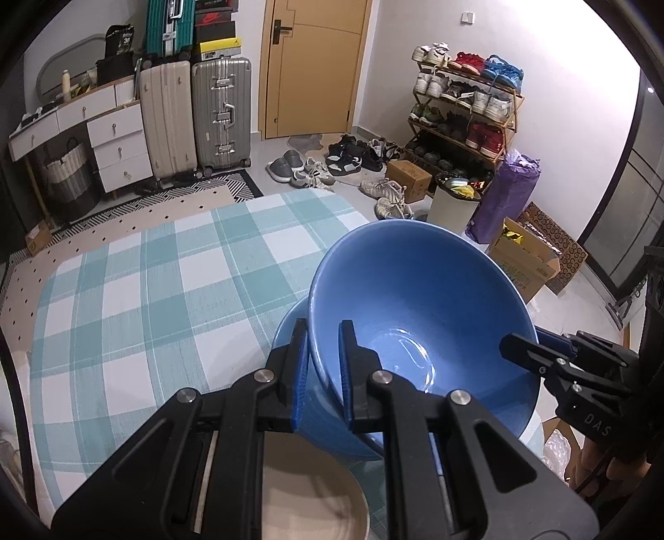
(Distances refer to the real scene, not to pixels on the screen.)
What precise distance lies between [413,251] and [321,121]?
275.1cm

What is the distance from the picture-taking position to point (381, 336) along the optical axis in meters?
0.201

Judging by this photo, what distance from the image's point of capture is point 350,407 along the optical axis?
6.8 centimetres

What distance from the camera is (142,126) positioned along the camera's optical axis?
1.175 metres

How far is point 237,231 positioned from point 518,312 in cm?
50.8

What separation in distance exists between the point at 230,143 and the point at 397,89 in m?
1.707

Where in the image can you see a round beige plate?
[307,499]

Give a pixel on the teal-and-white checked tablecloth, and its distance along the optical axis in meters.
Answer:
(157, 291), 0.384 meters

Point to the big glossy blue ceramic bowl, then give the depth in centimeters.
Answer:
[419,316], 20.7 centimeters

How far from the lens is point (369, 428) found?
0.212ft

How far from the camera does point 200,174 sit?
1660mm

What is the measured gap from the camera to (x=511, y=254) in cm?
104.8

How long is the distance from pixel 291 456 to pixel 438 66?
6.874 ft

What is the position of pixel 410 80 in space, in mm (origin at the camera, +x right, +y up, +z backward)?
(814, 1712, -1883)

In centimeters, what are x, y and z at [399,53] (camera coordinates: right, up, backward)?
(73.9, 203.5, -180.9)

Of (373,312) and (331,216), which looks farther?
(331,216)

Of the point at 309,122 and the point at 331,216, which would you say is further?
the point at 309,122

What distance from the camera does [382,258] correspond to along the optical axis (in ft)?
0.631

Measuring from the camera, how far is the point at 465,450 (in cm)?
4.4

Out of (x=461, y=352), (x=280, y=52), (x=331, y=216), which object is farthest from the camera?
(x=280, y=52)
